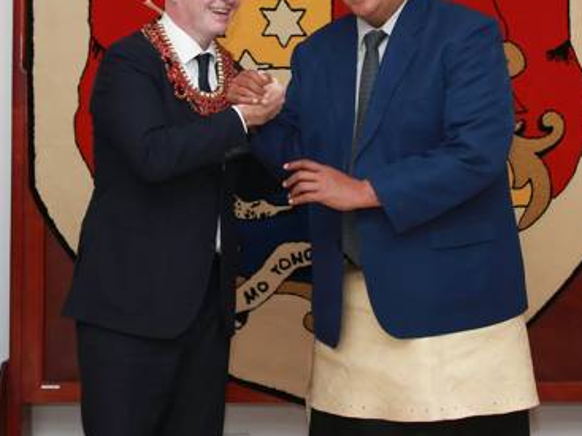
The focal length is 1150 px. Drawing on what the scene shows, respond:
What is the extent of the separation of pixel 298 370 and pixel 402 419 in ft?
3.07

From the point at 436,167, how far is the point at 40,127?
4.57 ft

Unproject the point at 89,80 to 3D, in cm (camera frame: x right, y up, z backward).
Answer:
(-56, 38, -318)

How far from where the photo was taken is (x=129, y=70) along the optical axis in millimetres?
2264

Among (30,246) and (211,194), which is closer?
(211,194)

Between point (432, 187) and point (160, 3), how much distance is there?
136 cm

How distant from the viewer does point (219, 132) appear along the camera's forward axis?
2.21 meters

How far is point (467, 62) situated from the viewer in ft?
7.46

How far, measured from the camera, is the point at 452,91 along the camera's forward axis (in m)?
2.27

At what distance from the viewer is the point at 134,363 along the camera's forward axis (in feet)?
7.41

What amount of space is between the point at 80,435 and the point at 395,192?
1.55 m

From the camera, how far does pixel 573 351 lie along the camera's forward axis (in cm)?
323

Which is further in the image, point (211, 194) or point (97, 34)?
point (97, 34)

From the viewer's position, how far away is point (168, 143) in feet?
7.13

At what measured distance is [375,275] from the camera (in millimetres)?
2287

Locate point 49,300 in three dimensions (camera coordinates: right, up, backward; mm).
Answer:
(-673, -230, -3238)

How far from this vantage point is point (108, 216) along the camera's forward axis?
2.30 metres

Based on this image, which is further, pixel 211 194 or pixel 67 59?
pixel 67 59

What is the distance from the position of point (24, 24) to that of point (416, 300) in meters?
1.50

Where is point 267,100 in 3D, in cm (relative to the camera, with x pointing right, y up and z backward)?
(-5, 24, -232)

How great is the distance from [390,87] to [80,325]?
2.58ft
